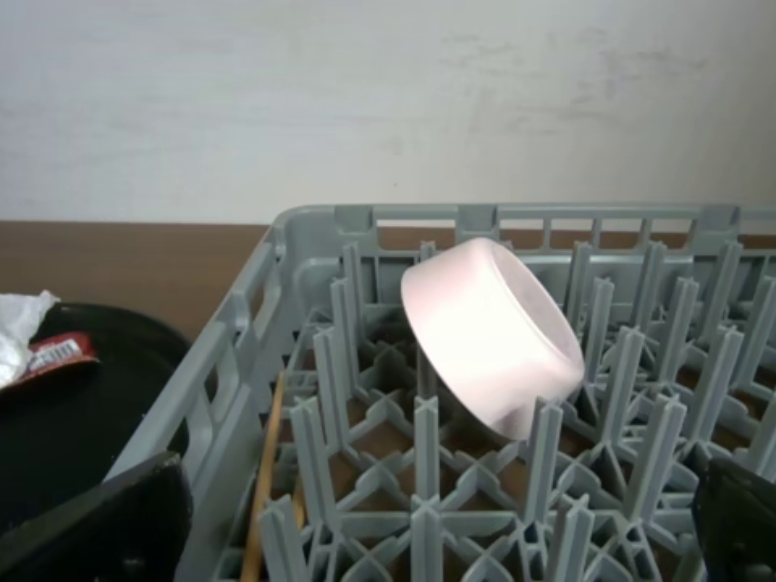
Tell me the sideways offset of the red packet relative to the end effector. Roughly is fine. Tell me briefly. Around 29cm to the left.
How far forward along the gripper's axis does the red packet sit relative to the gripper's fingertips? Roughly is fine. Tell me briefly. About 27cm along the axis.
